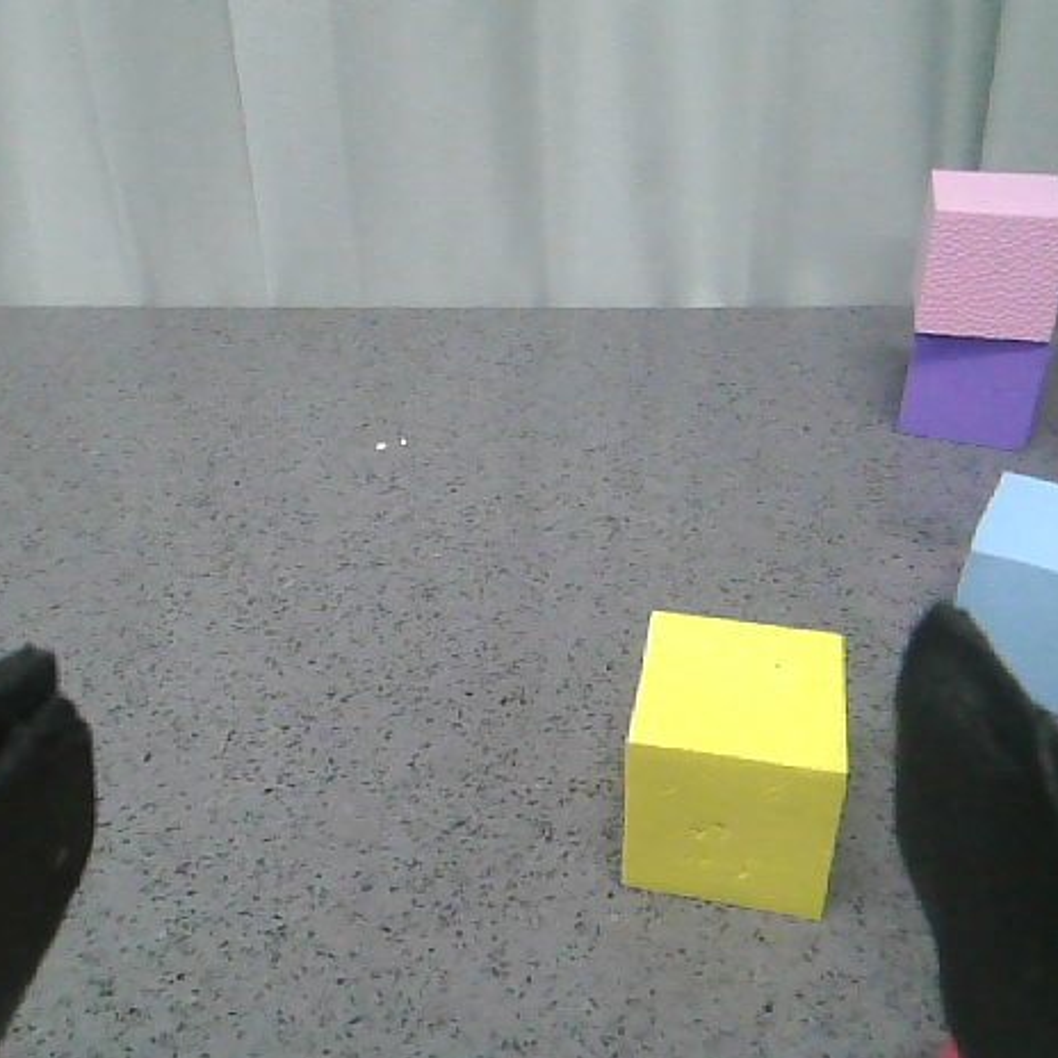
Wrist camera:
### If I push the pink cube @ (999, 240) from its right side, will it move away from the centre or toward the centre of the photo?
Toward the centre.

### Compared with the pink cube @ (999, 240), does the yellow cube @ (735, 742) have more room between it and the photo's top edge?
Yes.

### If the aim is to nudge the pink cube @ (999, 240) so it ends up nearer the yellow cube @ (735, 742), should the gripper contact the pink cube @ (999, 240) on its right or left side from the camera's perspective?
Right.

